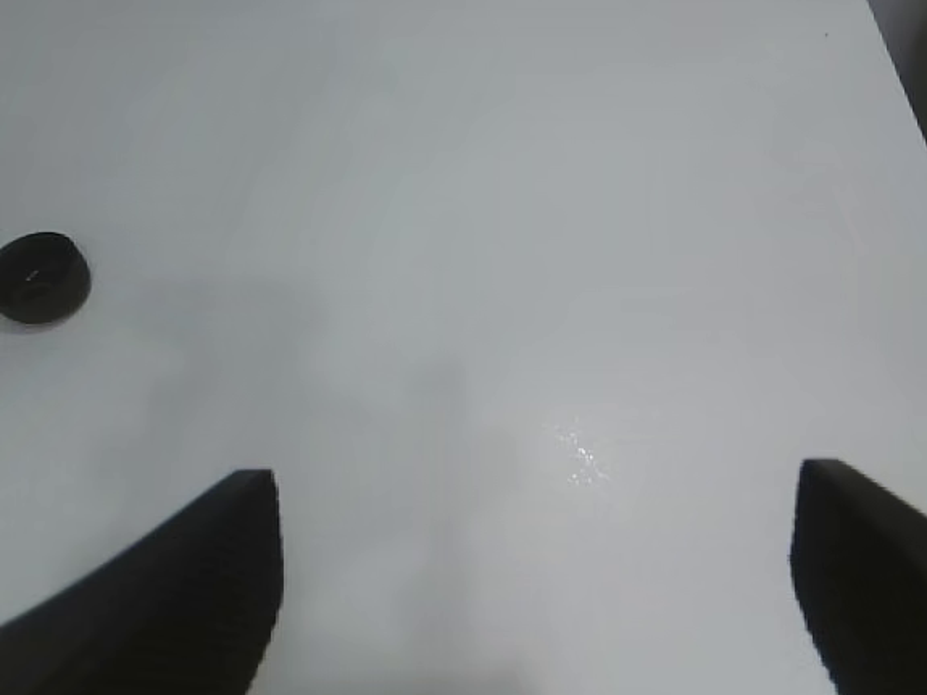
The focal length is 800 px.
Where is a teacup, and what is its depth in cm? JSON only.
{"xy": [41, 278], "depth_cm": 42.3}
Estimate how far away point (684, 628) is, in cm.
33.7
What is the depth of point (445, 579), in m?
0.349
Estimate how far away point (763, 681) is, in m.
0.325
